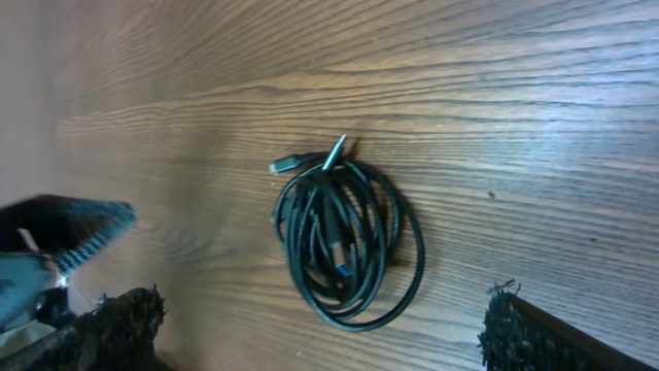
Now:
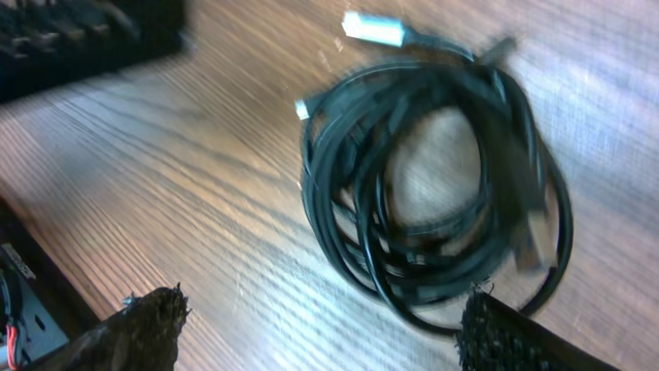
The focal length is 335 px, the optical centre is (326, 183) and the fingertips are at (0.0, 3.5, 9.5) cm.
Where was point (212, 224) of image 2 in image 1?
[266, 314]
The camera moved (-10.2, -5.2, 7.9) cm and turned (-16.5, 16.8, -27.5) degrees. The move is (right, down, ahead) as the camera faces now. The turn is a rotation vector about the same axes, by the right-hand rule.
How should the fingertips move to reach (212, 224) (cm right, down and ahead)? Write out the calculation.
Match in image 1: (266, 314)
Lens distortion: small
Corrected for the turn = (266, 314) rotated by (16.5, -16.8, 27.5) degrees = (129, 155)
Shift in x = 129 - 212 = -83 px
Pixels from centre = 129 - 326 = -197 px
Depth = (focal length * move right - pixels from centre * move ahead) / shift = (335 * (-10.2) - (-197) * 7.9) / (-83) = (-3417 - (-1556.3)) / (-83) = -1860.7 / (-83) = 22.4 cm
Right of the camera = (x - centre x) * depth / focal length = (212 - 326) * 22.4 / 335 = -7.6 cm
Down from the camera = (y - centre y) * depth / focal length = (224 - 183) * 22.4 / 335 = 2.7 cm
From the fingertips = (right, down, depth) - fingertips = (-7.6, 2.7, 22.4) - (0.0, 3.5, 9.5) = (-7.6, -0.8, 12.9) cm
If I closed now, would that point be between the fingertips? no
